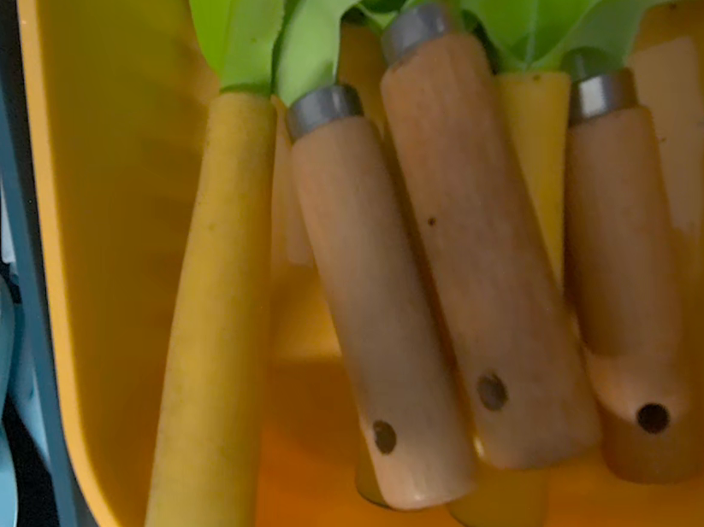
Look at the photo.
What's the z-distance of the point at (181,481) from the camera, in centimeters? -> 12.0
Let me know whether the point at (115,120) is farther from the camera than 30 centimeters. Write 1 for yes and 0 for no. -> 0
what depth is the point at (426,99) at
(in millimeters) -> 118
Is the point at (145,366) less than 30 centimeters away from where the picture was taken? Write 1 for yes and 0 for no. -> 1
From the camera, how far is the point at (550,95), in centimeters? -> 12.8
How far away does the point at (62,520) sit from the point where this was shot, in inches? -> 5.1
